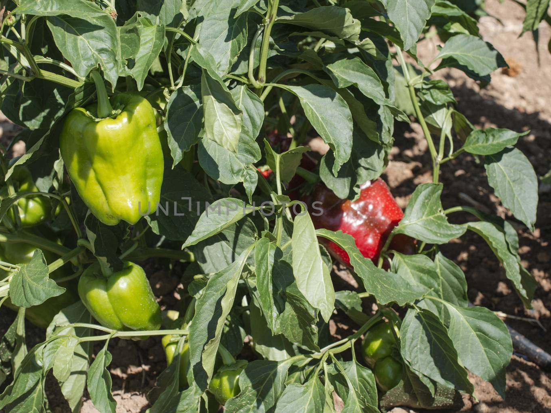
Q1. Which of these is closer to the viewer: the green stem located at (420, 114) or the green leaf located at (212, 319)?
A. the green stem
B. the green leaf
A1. B.

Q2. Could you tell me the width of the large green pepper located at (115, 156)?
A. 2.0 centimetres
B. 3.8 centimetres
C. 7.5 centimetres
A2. C.

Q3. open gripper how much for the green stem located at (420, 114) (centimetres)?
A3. 0.6 centimetres

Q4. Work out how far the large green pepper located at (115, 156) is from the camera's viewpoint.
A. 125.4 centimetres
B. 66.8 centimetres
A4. B.

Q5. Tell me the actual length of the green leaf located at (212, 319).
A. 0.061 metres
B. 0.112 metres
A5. B.

